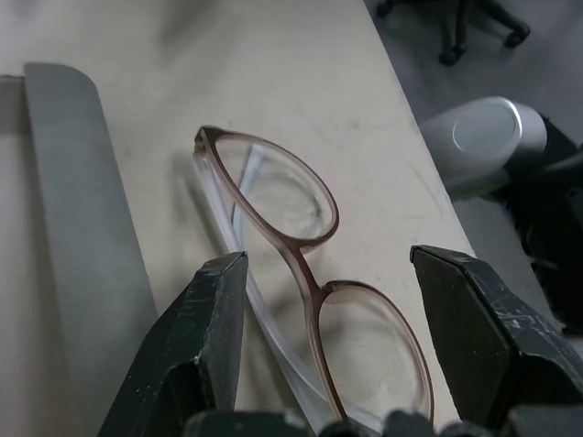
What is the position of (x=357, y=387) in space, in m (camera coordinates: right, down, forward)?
(0.022, 0.057, 0.121)

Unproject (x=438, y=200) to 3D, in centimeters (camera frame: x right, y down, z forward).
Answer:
(6.4, -0.8, 15.6)

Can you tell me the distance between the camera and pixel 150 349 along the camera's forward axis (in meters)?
0.064

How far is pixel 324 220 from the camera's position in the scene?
0.475 feet

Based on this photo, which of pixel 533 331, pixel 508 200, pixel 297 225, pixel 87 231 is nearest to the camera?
pixel 533 331

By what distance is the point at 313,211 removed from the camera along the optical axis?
0.146 metres

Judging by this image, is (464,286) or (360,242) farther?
(360,242)

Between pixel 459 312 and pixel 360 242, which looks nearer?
pixel 459 312

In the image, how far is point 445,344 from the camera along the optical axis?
0.083 metres

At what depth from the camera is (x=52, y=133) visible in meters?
0.108

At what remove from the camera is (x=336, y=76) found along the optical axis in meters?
0.180

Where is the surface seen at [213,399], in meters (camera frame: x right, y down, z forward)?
(-0.014, 0.033, 0.065)

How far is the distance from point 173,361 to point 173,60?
0.494ft

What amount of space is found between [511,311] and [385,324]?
0.225ft

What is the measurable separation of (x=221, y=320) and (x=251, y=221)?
0.060 m

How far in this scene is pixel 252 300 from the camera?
128 millimetres

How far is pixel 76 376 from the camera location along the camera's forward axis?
0.260 ft

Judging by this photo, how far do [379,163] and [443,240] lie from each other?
0.043m

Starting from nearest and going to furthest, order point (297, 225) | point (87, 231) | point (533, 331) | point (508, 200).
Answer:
point (533, 331), point (87, 231), point (297, 225), point (508, 200)

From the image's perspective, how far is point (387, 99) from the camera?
0.178 m

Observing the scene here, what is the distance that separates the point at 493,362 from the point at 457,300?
0.016m

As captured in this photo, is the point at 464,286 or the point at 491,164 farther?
the point at 491,164
